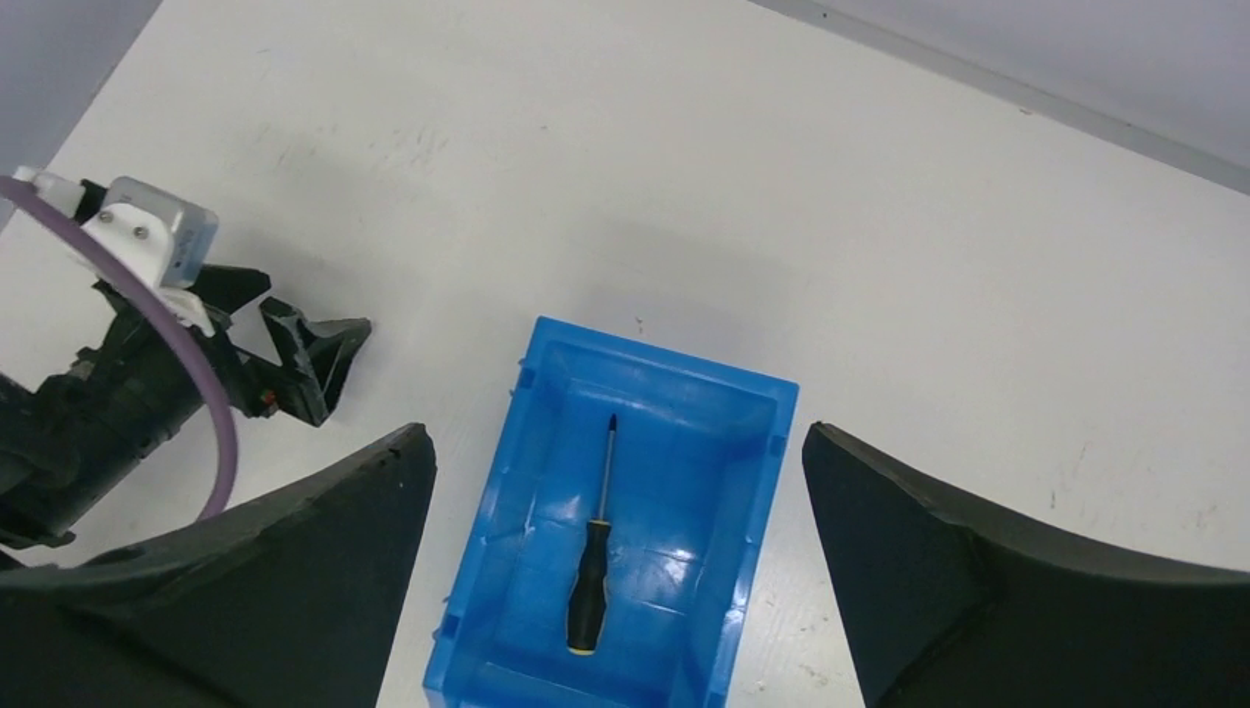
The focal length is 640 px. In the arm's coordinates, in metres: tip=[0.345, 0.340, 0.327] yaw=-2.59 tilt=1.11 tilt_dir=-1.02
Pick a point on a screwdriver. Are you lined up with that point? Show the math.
Screwdriver: pixel (587, 604)
Where the gripper would land if lowered straight down: (628, 482)
Gap right in the picture: about -0.026 m
Gap up in the picture: about -0.077 m
Picture right, in the arm's axes = (cos(yaw), sin(yaw)) = (cos(-2.59), sin(-2.59)) = (-0.852, -0.524)
Picture up, in the arm's axes = (-sin(yaw), cos(yaw)) = (0.524, -0.852)
Move = gap right * picture right + gap up * picture up = -0.026 * (-0.852, -0.524) + (-0.077) * (0.524, -0.852) = (-0.018, 0.079) m
Target = tip + move = (0.345, 0.340) + (-0.018, 0.079) = (0.327, 0.419) m
Length of the move = sqrt((-0.018)^2 + 0.079^2) = 0.081 m
Lined up (within 0.02 m)? 0.081 >= 0.02, so no
